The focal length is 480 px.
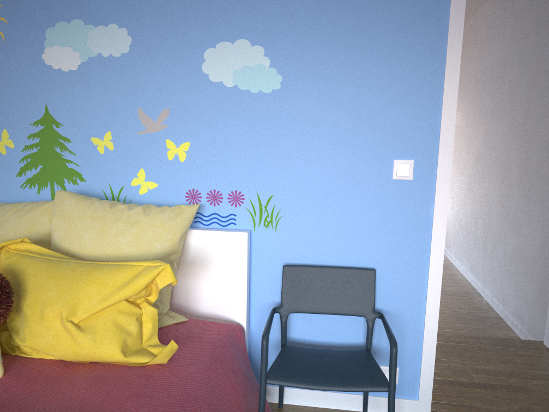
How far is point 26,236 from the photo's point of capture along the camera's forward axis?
1.93 meters

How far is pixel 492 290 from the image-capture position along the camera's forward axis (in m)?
4.62

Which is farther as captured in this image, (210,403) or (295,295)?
(295,295)

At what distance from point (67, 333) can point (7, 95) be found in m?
1.29

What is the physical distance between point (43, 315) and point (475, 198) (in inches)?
195

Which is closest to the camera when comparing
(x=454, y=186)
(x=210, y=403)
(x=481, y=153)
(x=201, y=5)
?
(x=210, y=403)

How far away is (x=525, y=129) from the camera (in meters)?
4.01

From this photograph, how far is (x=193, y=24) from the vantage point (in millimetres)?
2058

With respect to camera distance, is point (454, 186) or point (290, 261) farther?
point (454, 186)

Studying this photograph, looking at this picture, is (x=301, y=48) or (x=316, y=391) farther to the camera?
(x=316, y=391)

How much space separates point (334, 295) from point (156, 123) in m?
1.07

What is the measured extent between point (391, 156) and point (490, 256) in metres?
3.28

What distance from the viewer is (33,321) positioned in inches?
59.4

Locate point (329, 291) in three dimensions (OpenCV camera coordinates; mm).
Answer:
(234, 364, 2032)

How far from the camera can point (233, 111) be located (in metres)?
2.08

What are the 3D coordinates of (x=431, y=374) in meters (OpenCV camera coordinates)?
(0.68, 0.73, 2.06)

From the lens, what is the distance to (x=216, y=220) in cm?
214

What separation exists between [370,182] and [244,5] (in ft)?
2.93

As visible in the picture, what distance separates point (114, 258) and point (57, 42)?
1.04 metres

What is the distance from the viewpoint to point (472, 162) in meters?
5.64

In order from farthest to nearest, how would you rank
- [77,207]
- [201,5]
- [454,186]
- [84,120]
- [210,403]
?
1. [454,186]
2. [84,120]
3. [201,5]
4. [77,207]
5. [210,403]

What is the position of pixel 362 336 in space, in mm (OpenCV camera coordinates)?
(390, 576, 2103)

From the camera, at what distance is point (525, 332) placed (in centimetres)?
370
